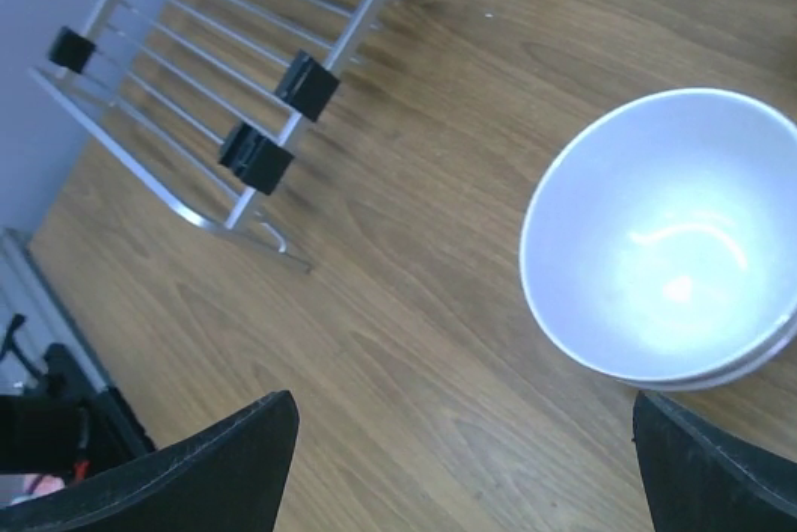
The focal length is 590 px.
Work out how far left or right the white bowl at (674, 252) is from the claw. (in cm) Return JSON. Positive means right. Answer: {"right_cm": 9.5}
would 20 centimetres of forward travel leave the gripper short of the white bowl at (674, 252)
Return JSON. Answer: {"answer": false}
